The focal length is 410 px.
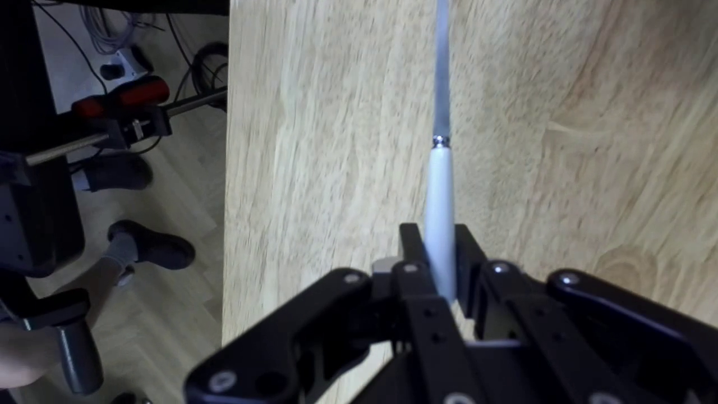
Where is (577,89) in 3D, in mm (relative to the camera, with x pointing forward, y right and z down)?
(204, 107, -57)

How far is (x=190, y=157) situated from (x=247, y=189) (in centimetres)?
97.9

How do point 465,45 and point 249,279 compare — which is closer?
point 465,45

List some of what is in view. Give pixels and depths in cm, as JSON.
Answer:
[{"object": "slim metal spoon", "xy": [440, 168], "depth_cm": 16.6}]

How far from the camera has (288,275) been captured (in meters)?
0.307

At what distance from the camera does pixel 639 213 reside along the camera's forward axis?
0.713ft

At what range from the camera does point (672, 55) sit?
18.7cm

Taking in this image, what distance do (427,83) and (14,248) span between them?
29.0 cm

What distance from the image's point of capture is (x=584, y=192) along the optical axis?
22.1cm

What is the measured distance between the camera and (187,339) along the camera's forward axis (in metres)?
1.499

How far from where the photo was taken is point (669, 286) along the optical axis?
0.227 m

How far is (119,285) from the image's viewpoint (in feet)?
4.554

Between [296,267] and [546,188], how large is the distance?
17.6 cm

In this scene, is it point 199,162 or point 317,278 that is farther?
point 199,162

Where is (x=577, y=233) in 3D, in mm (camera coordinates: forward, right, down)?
(231, 121, 16)

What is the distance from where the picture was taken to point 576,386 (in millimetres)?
73

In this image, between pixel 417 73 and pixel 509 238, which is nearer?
pixel 417 73

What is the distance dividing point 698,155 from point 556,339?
17.3cm
